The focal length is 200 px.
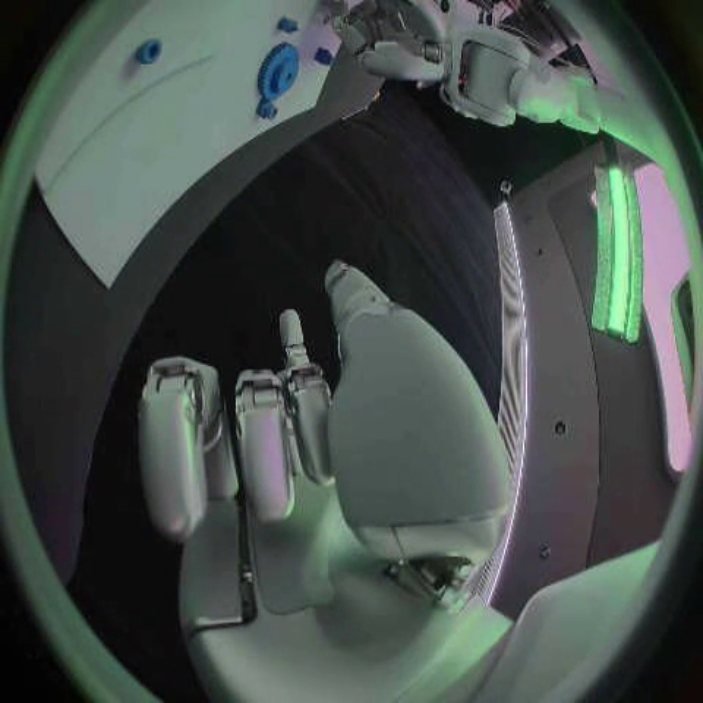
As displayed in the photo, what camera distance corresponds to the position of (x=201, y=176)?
0.15 meters

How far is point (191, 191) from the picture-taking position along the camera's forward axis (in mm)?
152
